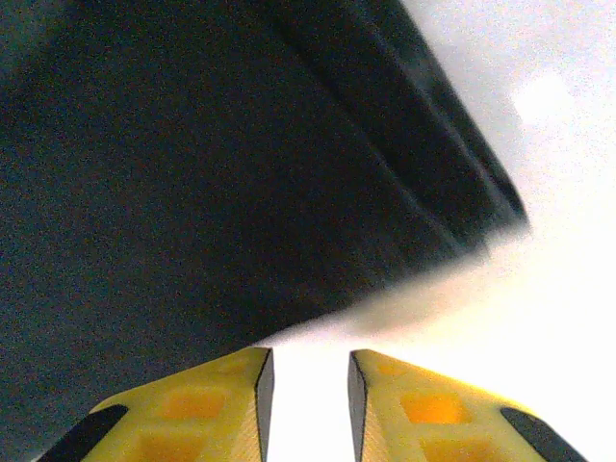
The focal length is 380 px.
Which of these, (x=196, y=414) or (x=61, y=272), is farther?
(x=61, y=272)

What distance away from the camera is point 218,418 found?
0.197ft

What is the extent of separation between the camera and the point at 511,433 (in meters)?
0.06

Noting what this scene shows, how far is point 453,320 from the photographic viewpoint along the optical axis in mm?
95

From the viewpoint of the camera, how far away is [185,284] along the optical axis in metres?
0.10

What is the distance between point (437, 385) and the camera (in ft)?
0.23

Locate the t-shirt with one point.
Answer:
[385, 254]

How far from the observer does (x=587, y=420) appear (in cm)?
11.5

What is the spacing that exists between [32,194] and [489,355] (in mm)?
123

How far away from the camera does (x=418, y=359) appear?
0.10 m

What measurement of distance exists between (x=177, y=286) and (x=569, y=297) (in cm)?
9.5

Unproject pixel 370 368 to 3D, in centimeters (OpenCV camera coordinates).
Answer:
(1.3, 2.8, 7.8)

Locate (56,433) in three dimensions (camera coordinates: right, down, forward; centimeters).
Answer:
(-9.7, 7.9, 14.6)

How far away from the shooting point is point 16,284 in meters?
0.10

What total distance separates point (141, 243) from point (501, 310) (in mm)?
90

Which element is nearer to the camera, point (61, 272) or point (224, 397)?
point (224, 397)
